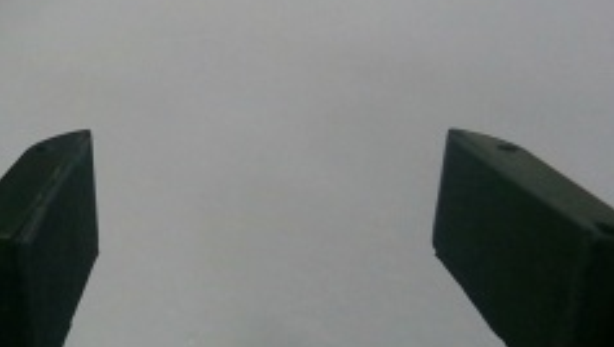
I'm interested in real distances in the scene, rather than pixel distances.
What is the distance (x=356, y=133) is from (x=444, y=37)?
5.7cm

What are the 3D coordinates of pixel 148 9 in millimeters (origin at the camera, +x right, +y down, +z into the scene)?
(-83, -86, 283)

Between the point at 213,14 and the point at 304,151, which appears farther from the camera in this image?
the point at 213,14

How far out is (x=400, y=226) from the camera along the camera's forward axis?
200 millimetres

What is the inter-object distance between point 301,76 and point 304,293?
9.5 cm

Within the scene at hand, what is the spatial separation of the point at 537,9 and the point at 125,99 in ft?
0.585

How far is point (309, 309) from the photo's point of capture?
0.190m

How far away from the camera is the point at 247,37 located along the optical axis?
259 mm

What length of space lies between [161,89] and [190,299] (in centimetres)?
10.2

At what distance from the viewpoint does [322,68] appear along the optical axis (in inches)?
9.51

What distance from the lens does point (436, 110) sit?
0.221 meters

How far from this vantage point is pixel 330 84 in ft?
0.776

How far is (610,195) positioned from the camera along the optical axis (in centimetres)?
19.4

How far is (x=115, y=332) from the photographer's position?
0.196 m

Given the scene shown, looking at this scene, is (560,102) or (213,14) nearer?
(560,102)

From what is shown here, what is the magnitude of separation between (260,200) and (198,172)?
0.030 metres

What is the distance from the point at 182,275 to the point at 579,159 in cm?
14.0

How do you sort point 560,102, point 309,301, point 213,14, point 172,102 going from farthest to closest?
point 213,14
point 172,102
point 560,102
point 309,301

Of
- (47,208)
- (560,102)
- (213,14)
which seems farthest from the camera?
(213,14)

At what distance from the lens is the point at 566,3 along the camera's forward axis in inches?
9.30

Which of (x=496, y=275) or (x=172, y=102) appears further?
(x=172, y=102)

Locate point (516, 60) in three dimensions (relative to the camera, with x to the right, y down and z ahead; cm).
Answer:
(7.8, -4.3, 22.6)

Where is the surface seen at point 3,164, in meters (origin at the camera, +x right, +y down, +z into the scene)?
(-0.142, -0.004, 0.245)
